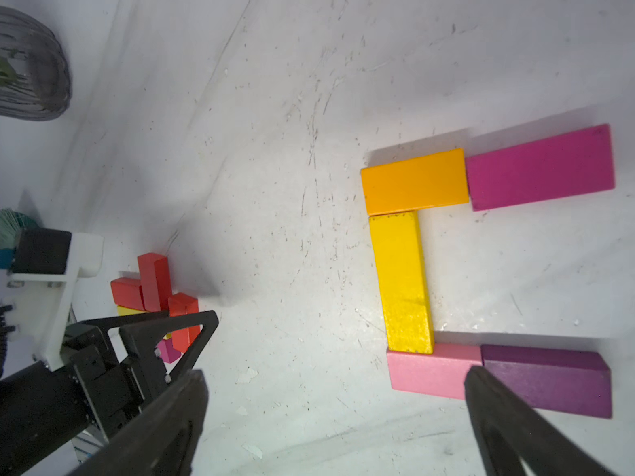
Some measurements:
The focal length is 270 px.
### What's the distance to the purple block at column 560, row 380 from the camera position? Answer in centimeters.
15.3cm

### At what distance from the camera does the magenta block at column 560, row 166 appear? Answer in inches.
5.2in

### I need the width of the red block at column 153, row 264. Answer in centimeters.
3.3cm

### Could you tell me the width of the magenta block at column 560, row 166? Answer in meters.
0.028m

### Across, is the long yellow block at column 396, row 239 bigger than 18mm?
yes

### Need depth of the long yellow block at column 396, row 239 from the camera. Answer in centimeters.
17.4cm

